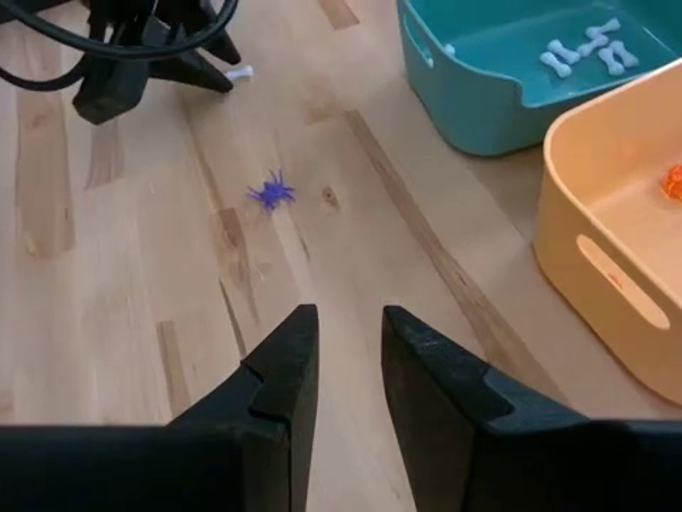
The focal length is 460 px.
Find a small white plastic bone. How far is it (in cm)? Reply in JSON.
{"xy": [563, 70], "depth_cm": 32.3}
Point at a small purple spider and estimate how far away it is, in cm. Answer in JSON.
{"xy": [276, 192], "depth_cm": 31.2}
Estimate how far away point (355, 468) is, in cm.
21.8
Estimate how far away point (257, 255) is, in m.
0.289
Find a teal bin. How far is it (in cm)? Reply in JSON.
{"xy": [490, 91], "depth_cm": 24.1}
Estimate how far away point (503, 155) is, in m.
0.301
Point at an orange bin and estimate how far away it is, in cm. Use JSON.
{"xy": [625, 268], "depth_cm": 17.6}
